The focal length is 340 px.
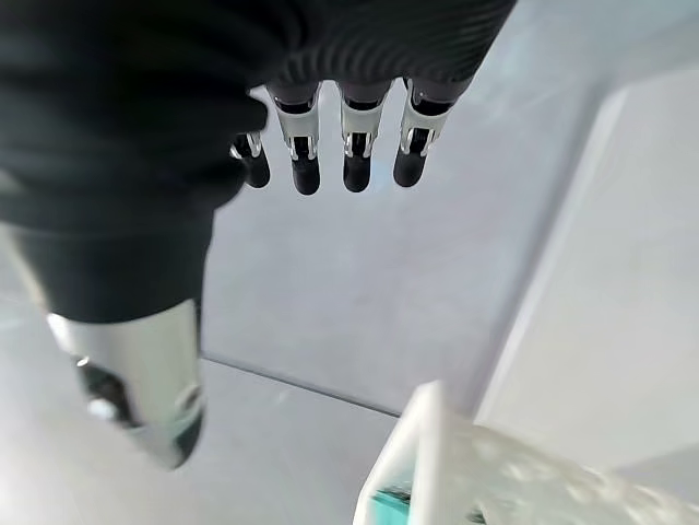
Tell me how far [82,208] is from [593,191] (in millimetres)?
462

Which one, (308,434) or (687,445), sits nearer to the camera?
(687,445)

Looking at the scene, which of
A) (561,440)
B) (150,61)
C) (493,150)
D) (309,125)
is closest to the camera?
(150,61)

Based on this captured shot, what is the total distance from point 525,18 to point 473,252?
0.957 ft

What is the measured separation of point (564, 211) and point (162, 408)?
1.695 feet

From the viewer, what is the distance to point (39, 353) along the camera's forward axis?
782 millimetres

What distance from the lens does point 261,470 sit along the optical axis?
755 millimetres

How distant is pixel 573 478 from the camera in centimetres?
14.9

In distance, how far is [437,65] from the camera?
0.079 meters

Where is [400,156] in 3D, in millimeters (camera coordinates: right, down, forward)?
(33, -61, 171)

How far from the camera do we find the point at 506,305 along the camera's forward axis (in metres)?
0.516

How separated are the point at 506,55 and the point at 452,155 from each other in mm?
129

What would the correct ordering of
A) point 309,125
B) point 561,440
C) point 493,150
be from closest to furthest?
point 309,125 → point 561,440 → point 493,150

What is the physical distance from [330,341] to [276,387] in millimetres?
159

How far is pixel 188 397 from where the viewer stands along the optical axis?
87mm

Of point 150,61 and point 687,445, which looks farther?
point 687,445

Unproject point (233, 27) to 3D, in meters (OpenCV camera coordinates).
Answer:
(-0.015, -0.038, 0.052)

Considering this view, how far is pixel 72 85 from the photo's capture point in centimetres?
4.3

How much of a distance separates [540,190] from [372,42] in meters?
0.480

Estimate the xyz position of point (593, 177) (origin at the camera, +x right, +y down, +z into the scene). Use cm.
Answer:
(28.9, -11.3, 38.3)

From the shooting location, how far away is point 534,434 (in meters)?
0.364

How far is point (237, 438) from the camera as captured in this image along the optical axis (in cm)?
74.6
